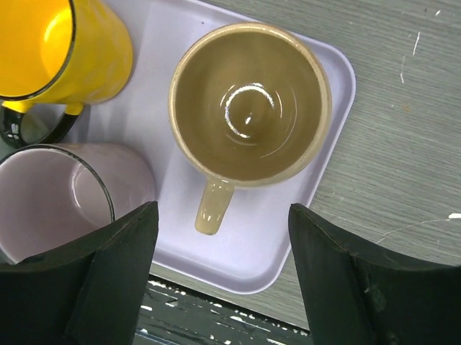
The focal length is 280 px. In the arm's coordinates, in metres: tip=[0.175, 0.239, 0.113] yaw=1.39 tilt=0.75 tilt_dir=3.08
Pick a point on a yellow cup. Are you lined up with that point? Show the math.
Yellow cup: pixel (79, 59)
Going straight down, the gripper lands at: (227, 201)
Error right in the image ≈ -0.087 m
Error up in the image ≈ 0.085 m
Image right, in the arm's axes = (cos(yaw), sin(yaw)) = (cos(1.39), sin(1.39)) = (0.180, 0.984)
Image up, in the arm's axes = (-sin(yaw), cos(yaw)) = (-0.984, 0.180)
Move = error right * image right + error up * image up = -0.087 * (0.180, 0.984) + 0.085 * (-0.984, 0.180) = (-0.099, -0.070) m
New position = tip + move = (0.175, 0.239) + (-0.099, -0.070) = (0.076, 0.169) m
Length of the move = sqrt((-0.099)^2 + (-0.070)^2) = 0.121 m
Lined up (within 0.02 m)? 0.121 >= 0.02, so no
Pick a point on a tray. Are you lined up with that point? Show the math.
Tray: pixel (240, 260)
Going straight down, the gripper lands at: (227, 201)
Error right in the image ≈ 0.003 m
Error up in the image ≈ -0.074 m
Image right, in the arm's axes = (cos(yaw), sin(yaw)) = (cos(1.39), sin(1.39)) = (0.180, 0.984)
Image up, in the arm's axes = (-sin(yaw), cos(yaw)) = (-0.984, 0.180)
Move = error right * image right + error up * image up = 0.003 * (0.180, 0.984) + (-0.074) * (-0.984, 0.180) = (0.073, -0.010) m
New position = tip + move = (0.175, 0.239) + (0.073, -0.010) = (0.248, 0.229) m
Length of the move = sqrt(0.073^2 + (-0.010)^2) = 0.074 m
Lined up (within 0.02 m)? 0.074 >= 0.02, so no
